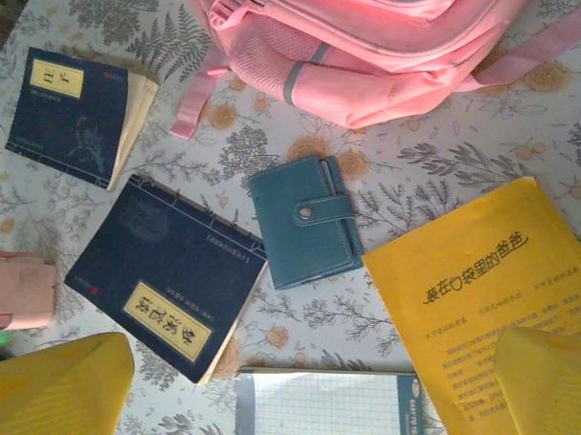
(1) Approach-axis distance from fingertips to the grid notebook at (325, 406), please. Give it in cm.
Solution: 12.5 cm forward.
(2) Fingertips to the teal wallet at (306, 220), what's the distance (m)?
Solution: Around 0.224 m, I'd say.
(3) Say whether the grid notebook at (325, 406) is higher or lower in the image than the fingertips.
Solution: In the image, the grid notebook at (325, 406) appears lower than the fingertips.
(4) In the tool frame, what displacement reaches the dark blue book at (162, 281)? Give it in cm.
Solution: It's 13.8 cm left, 14.2 cm down and 22.0 cm forward in the gripper's frame.
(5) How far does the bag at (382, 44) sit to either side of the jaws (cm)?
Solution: From here, 5.8 cm right.
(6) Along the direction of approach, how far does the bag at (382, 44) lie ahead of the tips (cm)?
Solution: About 24.7 cm, forward only.
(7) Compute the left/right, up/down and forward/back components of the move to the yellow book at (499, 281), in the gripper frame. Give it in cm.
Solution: The hand-frame displacement from the fingertips to the yellow book at (499, 281) is 13.6 cm right, 9.0 cm down and 14.7 cm forward.
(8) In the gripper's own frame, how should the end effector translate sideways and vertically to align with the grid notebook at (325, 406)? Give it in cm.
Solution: The alignment correction needed for the grid notebook at (325, 406) in the gripper's frame is 1.3 cm right and 19.2 cm down.
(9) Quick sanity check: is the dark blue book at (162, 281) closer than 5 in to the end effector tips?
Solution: No
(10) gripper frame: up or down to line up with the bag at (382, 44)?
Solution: For pointing at the bag at (382, 44), the required vertical shift in the gripper's own frame is up.
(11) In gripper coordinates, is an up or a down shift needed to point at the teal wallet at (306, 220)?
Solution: For pointing at the teal wallet at (306, 220), the required vertical shift in the end effector's frame is down.
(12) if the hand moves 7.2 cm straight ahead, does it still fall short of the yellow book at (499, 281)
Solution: Yes
